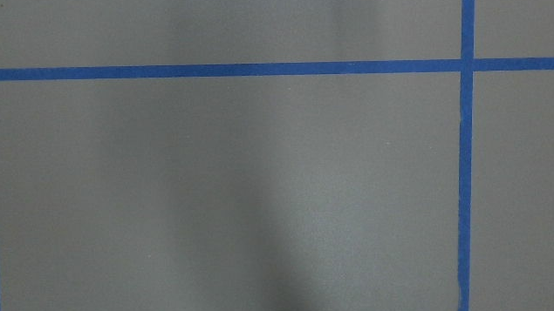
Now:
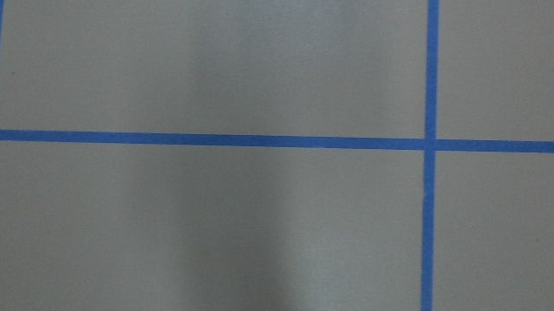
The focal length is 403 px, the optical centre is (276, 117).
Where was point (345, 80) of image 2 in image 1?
out of view
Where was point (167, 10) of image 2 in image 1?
out of view
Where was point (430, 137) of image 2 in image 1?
[467, 57]
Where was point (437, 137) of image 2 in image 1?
[475, 56]
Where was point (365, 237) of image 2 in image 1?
[398, 166]
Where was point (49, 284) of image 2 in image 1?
[71, 231]
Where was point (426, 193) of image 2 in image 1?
[463, 117]
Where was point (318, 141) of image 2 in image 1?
[346, 67]
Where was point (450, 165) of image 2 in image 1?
[489, 86]
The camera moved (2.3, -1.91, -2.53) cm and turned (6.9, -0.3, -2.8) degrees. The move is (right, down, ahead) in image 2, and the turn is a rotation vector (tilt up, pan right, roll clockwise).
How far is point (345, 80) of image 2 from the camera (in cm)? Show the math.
In image 1: out of view, so can't triangulate
Estimated depth ≈ 35.8 cm
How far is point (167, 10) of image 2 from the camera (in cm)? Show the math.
In image 1: out of view, so can't triangulate
Estimated depth ≈ 36.7 cm
